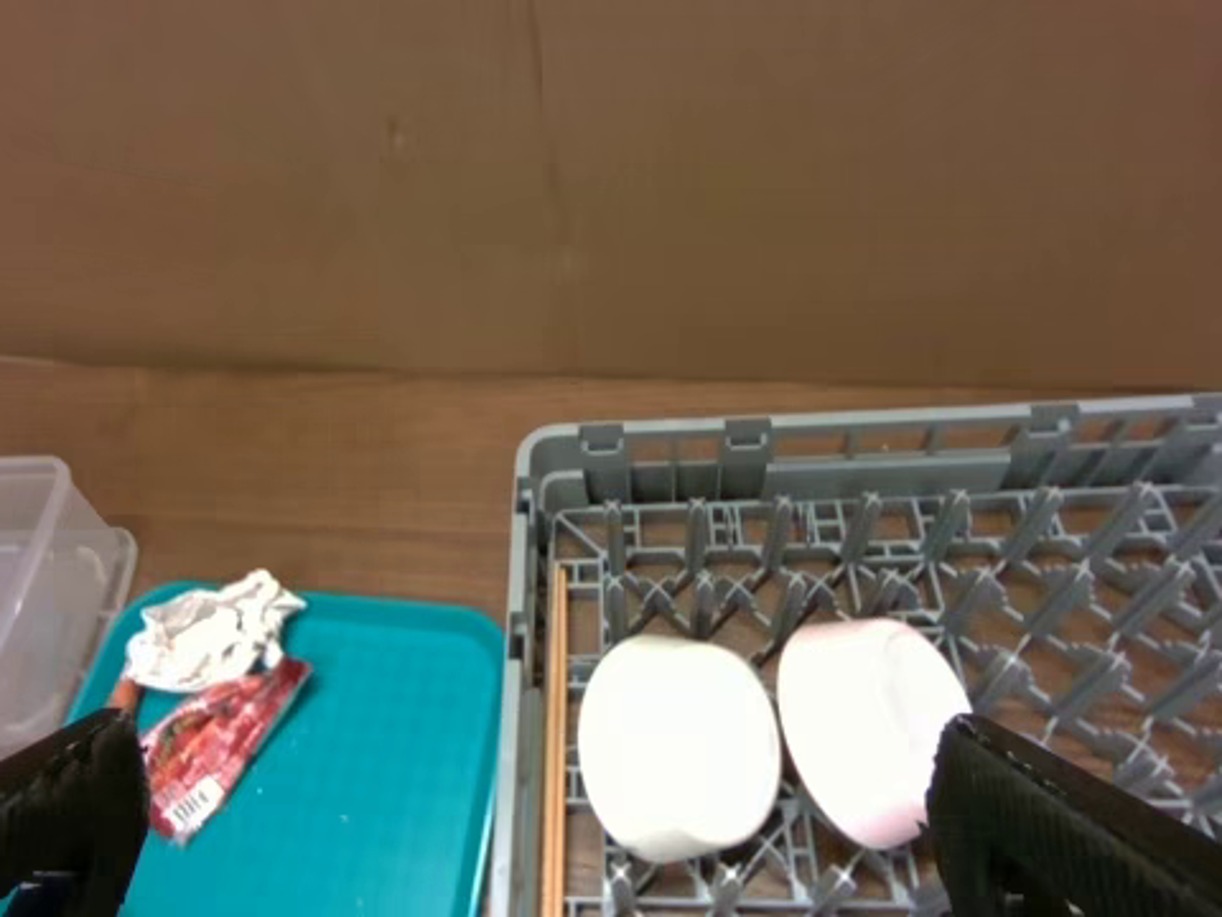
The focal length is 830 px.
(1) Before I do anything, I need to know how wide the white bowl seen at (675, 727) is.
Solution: 10.2 centimeters
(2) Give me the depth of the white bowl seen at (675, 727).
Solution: 42.0 centimeters
